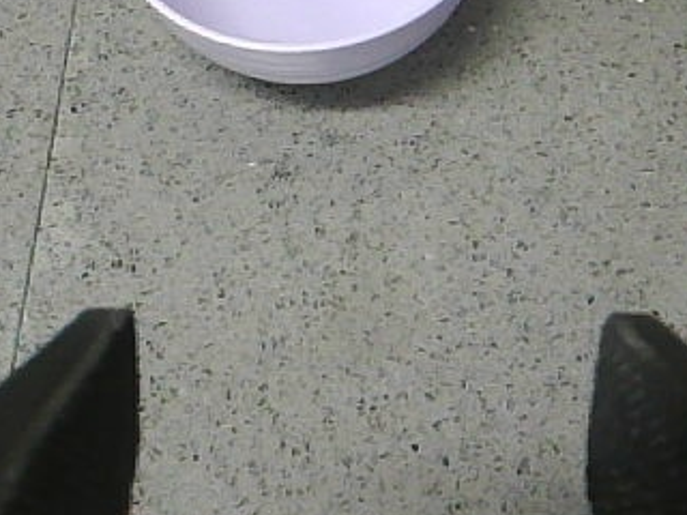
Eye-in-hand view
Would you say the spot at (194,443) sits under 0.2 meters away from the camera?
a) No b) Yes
a)
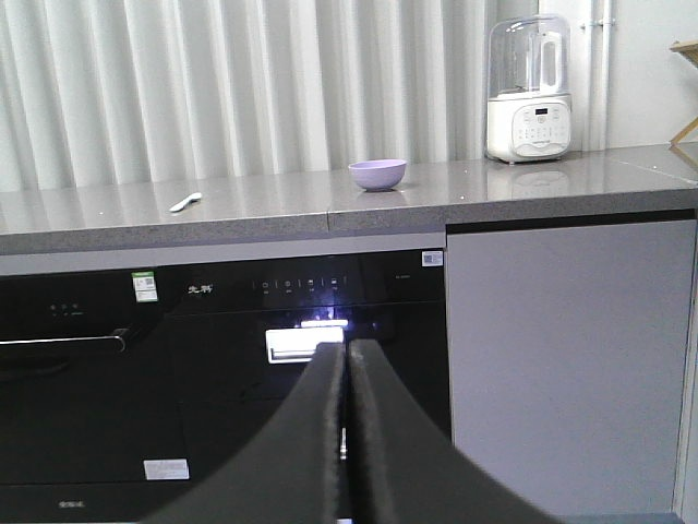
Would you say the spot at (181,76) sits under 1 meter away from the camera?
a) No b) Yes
a)
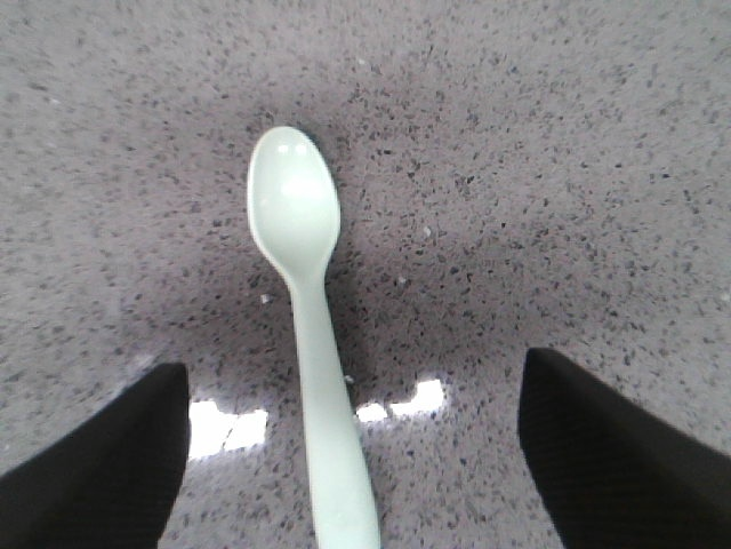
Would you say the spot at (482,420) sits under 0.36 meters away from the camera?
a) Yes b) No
a)
